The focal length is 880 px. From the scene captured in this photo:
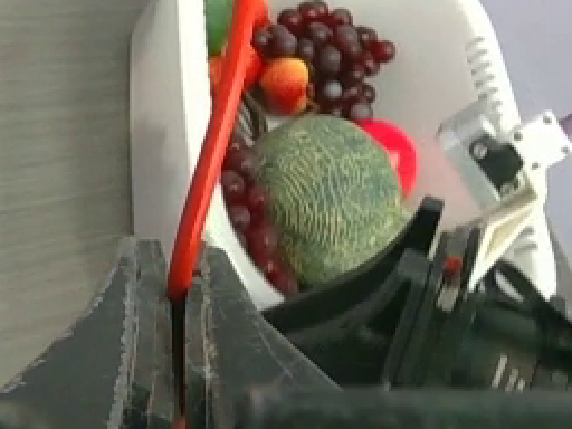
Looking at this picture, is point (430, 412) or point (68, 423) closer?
point (430, 412)

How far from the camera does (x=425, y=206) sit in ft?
1.458

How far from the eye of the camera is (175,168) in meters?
0.527

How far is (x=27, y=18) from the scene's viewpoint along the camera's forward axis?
0.633m

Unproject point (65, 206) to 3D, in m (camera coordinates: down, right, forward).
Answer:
(-0.005, -0.152, 0.592)

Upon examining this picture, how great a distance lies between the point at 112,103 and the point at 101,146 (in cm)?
3.9

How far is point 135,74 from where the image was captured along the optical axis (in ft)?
2.113

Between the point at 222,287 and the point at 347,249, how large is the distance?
0.446 meters

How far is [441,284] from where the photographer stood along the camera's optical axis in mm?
372

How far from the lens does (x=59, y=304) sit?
1.845 feet

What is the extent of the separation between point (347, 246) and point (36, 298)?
201mm

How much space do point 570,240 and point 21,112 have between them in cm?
59.7

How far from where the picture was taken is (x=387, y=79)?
0.722 m

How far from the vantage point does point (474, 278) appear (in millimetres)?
381

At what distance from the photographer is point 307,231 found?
560mm

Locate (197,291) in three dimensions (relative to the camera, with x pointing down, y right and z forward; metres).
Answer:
(0.010, -0.012, 0.119)

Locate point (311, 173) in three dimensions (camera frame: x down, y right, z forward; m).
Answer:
(-0.027, 0.015, 0.570)

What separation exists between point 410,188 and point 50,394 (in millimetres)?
606

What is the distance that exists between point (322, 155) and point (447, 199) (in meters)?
0.137
